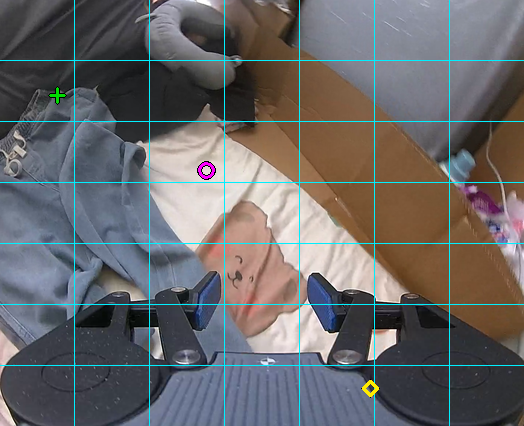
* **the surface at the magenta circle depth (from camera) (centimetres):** 52.2
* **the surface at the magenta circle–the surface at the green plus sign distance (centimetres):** 44.0
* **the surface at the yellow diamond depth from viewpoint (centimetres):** 4.5
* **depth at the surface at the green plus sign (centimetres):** 47.1
